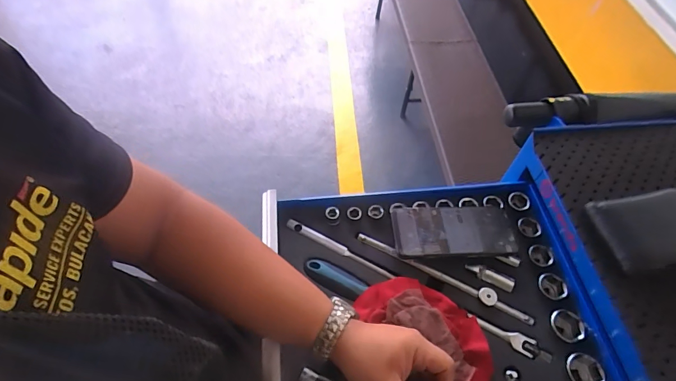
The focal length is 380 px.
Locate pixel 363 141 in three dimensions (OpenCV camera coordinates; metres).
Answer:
(0.122, -0.234, 1.818)

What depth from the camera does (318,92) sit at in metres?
2.047

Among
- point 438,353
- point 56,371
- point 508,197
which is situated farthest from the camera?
point 508,197

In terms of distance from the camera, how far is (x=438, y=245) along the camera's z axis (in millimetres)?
507

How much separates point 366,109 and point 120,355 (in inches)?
71.38

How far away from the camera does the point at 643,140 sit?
53.6 centimetres

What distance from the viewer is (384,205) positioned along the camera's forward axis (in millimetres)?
558

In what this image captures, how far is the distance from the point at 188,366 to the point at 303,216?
348mm

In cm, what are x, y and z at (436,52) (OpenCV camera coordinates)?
(38.5, -53.8, 148.9)

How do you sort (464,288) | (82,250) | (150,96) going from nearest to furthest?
(82,250)
(464,288)
(150,96)

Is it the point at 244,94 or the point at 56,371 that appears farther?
the point at 244,94

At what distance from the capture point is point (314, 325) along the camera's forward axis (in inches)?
15.69

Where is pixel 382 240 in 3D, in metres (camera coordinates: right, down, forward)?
(0.062, 0.070, 0.537)

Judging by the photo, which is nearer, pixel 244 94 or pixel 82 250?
pixel 82 250

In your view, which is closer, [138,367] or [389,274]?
[138,367]

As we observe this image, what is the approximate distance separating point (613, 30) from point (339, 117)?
1118 mm

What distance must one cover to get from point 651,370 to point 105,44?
2.679 m

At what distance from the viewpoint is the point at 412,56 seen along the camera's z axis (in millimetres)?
1540

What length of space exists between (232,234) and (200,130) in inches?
62.95

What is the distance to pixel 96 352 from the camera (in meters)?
0.190

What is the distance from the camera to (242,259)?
412 mm

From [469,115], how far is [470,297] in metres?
1.112

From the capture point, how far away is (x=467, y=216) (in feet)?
1.758
